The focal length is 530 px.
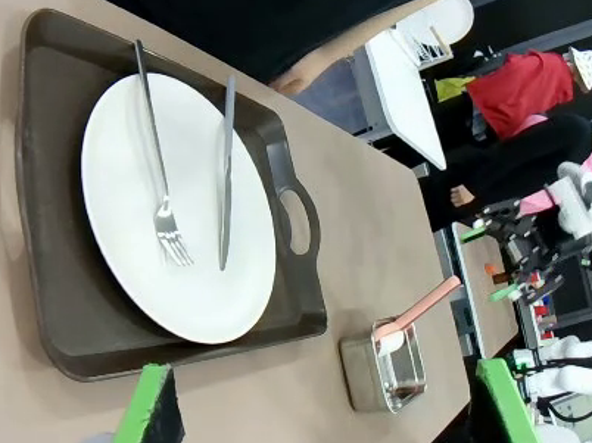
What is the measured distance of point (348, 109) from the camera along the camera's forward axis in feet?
10.863

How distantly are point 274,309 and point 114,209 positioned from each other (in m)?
0.239

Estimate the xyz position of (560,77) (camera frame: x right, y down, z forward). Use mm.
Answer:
(1367, -756, 2480)

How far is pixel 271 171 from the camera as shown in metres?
0.660

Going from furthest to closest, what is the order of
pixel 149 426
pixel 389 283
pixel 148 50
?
pixel 389 283 → pixel 148 50 → pixel 149 426

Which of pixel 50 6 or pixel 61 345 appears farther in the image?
pixel 50 6

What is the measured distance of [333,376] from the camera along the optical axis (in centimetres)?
65.8

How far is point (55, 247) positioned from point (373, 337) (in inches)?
16.69

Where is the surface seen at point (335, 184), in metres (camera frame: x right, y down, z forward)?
(0.061, -0.058, 0.841)

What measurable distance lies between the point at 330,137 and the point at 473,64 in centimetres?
376.1

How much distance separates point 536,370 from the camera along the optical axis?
6.794 ft

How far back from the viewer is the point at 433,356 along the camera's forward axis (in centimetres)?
103.7

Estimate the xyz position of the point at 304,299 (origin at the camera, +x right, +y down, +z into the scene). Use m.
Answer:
(0.009, 0.092, 0.630)

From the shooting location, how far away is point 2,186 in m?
0.336

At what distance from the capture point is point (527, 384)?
2.019 metres

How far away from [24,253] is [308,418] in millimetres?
375

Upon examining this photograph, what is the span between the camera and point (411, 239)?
112.1 cm

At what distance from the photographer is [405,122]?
147.5cm

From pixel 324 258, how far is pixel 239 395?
0.933 ft

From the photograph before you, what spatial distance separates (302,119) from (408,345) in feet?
1.265

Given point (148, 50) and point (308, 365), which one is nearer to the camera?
point (148, 50)

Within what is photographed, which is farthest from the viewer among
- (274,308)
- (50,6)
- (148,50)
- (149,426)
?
(274,308)

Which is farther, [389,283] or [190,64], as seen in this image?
[389,283]
